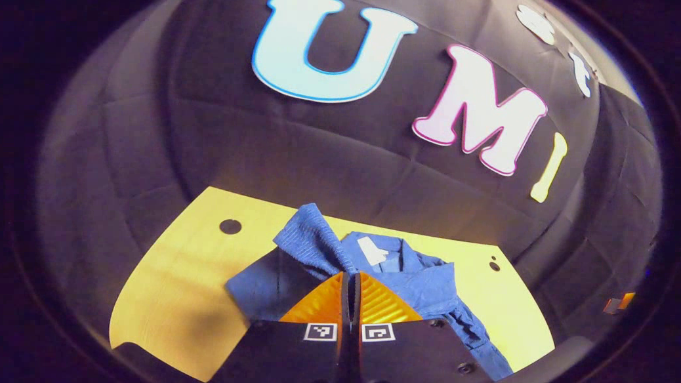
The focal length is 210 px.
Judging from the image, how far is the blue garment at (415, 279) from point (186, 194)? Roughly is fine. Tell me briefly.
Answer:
They're about 663 millimetres apart.
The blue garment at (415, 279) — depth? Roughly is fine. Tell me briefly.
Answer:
About 394 millimetres.
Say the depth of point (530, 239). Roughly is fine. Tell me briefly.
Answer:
Its depth is about 491 millimetres.
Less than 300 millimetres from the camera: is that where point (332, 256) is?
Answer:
Yes
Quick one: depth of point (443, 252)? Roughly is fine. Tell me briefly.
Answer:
Somewhere near 528 millimetres.
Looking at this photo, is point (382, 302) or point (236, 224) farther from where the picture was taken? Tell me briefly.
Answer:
My answer is point (236, 224).
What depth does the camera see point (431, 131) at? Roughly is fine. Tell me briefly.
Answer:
I'd estimate 398 millimetres.
